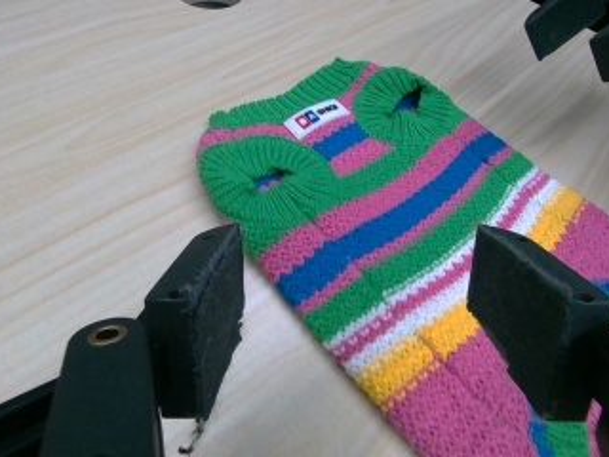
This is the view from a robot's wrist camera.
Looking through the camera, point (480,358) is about 0.159 m away.
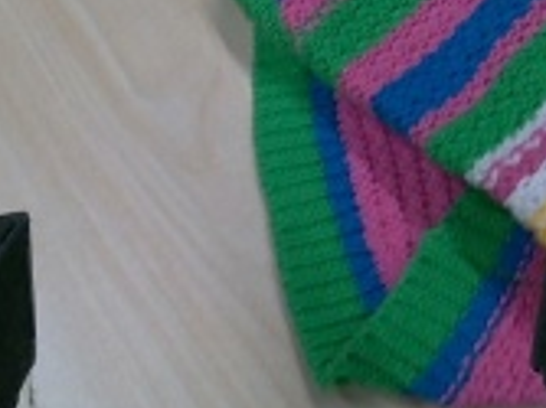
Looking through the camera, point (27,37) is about 0.226 m away.
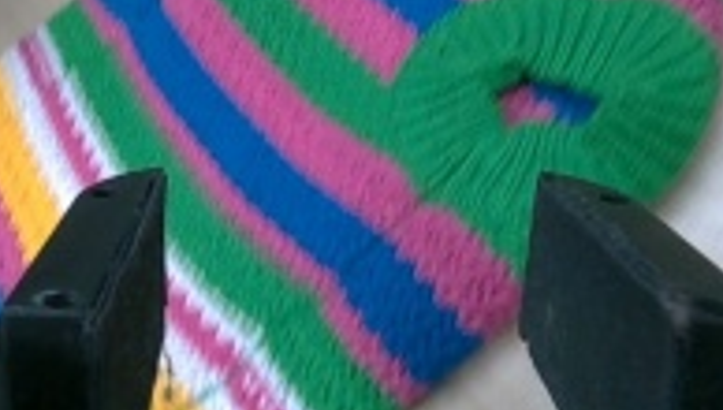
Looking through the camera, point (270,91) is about 0.200 m away.
